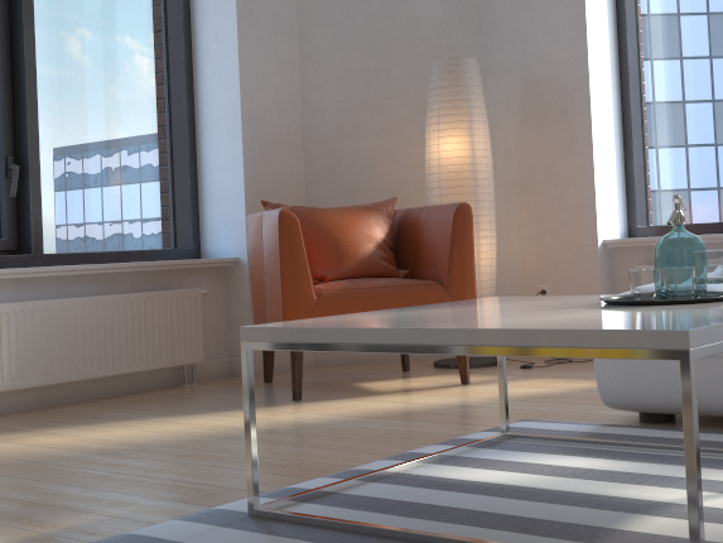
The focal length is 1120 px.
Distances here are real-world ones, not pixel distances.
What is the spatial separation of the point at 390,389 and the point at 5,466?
6.02ft

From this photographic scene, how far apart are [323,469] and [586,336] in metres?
1.33

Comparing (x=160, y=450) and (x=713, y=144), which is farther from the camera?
(x=713, y=144)

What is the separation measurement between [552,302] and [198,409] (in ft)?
6.63

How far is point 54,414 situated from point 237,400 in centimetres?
74

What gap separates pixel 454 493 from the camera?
2.72 meters

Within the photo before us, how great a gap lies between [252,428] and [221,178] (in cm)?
327

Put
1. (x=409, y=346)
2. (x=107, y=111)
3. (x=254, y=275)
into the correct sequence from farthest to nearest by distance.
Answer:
(x=107, y=111)
(x=254, y=275)
(x=409, y=346)

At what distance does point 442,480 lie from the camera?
2870 millimetres

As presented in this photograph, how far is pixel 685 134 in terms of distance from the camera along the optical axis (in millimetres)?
5803

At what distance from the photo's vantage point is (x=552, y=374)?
5101mm

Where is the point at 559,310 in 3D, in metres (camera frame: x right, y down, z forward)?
(0.46, 0.09, 2.61)

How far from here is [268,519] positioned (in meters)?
2.55

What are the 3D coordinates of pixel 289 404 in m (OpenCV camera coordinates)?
(-0.29, 0.53, 4.55)

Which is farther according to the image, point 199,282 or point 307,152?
point 307,152

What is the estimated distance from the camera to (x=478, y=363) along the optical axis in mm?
5556

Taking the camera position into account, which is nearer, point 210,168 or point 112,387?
point 112,387

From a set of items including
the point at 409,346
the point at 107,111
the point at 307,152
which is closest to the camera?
the point at 409,346

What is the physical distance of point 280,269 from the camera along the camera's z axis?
4.59m

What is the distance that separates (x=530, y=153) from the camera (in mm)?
5873

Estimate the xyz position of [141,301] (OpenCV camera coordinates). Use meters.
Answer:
(-1.00, 0.13, 5.17)

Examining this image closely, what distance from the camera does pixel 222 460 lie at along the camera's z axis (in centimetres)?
339

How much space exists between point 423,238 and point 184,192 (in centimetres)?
144
